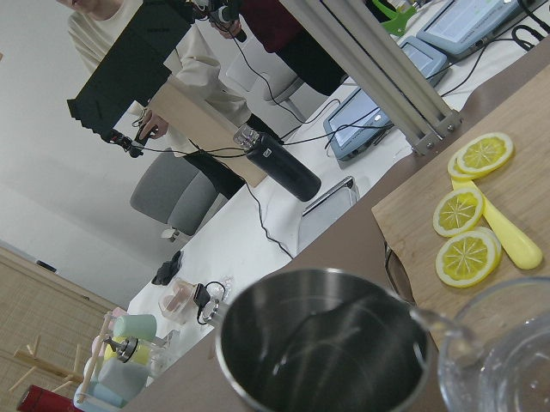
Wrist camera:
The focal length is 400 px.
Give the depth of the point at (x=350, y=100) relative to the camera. 1017 millimetres
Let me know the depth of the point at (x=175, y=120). 1119 millimetres
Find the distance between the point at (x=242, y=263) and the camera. 1015 millimetres
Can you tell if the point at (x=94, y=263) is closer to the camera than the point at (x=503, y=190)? No
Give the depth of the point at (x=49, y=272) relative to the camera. 1988 millimetres
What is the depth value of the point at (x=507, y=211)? 377 millimetres
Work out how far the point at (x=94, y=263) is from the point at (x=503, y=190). 2870 millimetres
